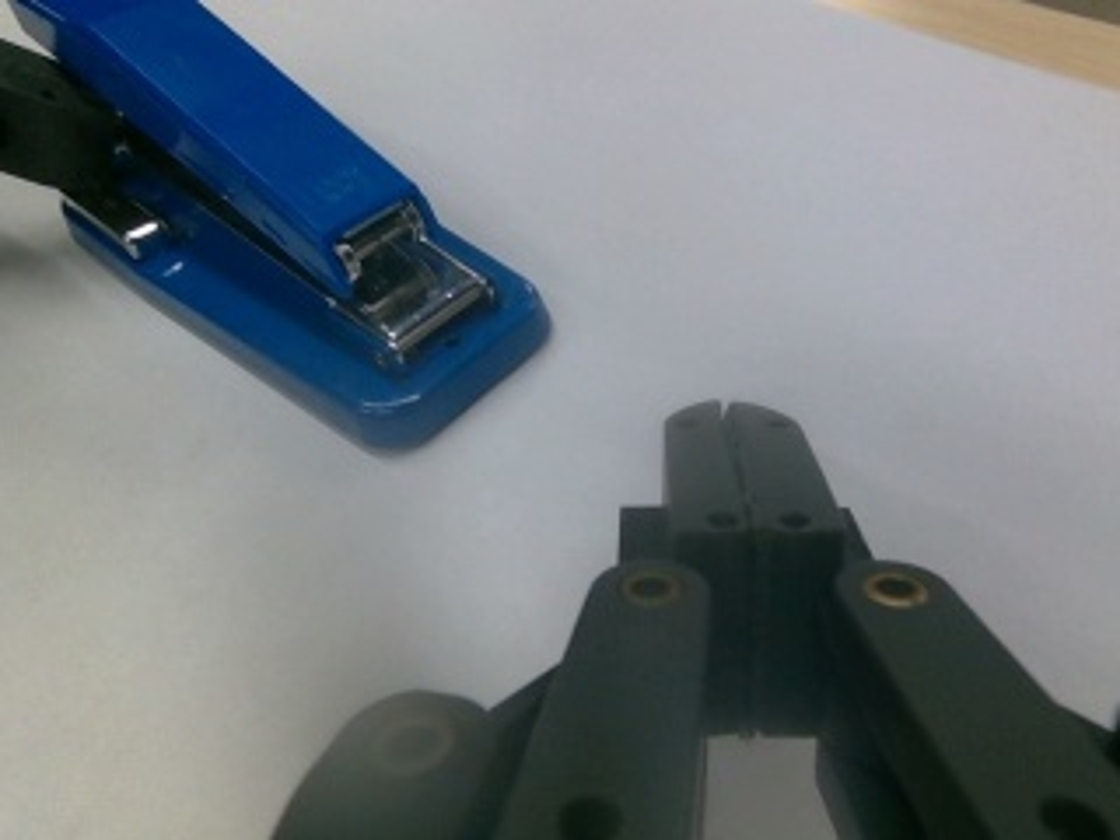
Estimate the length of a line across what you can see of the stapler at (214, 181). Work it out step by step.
Actual size ≈ 13.4 cm
Endpoints: (18, 46), (503, 379)
Apparent size = √((503 − 18)² + (379 − 46)²) = 588 px
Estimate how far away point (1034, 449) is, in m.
0.149
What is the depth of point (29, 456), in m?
0.151
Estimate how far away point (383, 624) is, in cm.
12.8
